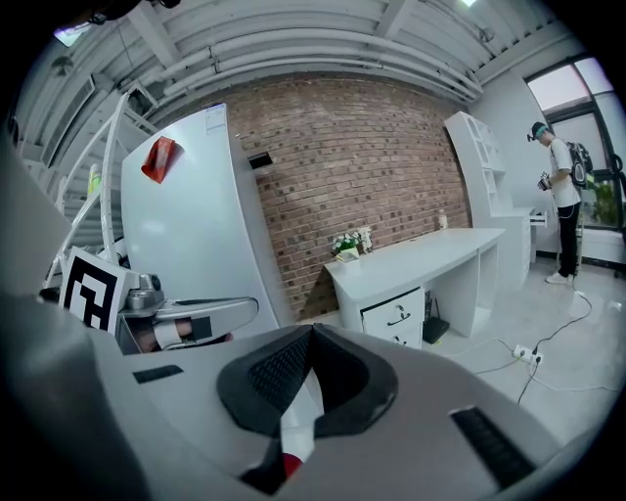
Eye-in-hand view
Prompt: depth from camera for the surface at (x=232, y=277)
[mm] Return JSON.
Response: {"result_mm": 398}

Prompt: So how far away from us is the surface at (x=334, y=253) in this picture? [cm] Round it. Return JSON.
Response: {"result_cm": 105}

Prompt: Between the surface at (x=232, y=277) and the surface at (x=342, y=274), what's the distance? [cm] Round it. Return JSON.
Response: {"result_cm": 53}

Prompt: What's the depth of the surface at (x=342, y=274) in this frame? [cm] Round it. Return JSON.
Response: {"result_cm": 75}

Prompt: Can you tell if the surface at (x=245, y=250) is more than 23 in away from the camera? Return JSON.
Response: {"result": false}

